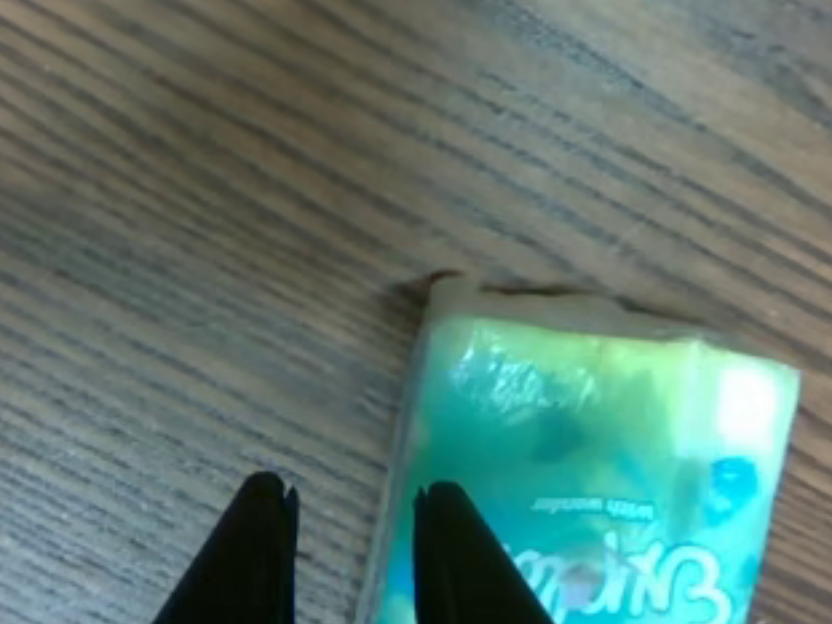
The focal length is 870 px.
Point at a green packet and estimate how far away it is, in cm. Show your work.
Position in the image: (605, 424)
Edges: (394, 475), (762, 557)
Span in the image = √((762 - 394)² + (557 - 475)²) = 377 px
Physical span ≈ 5.2 cm
Distance from the camera = focal length × physical span / span in the image = 870 × 5.2 / 377 = 12.0 cm
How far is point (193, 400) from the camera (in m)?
0.14
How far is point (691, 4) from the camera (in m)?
0.14
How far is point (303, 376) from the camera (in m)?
0.14
